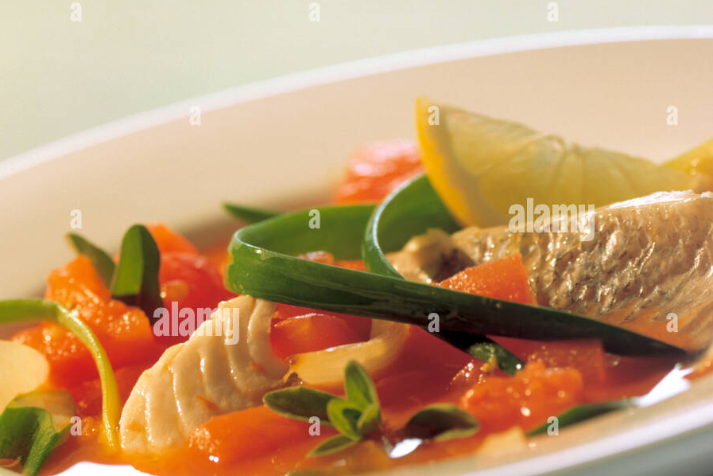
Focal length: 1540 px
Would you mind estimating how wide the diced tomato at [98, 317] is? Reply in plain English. Around 2.3 centimeters, I'd say.
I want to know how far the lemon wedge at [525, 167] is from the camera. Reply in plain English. Estimated at 33.0 centimeters.
